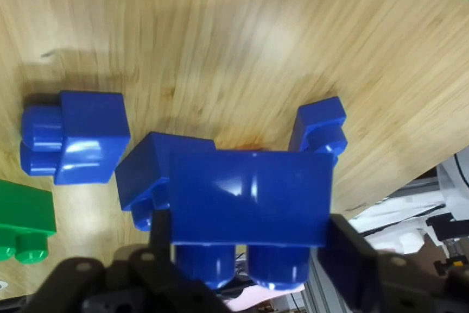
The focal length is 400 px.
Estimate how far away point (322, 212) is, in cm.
14.9
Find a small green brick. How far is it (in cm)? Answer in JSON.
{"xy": [11, 214], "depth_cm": 29.8}
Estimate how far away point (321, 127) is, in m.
0.298
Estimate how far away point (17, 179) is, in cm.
30.9
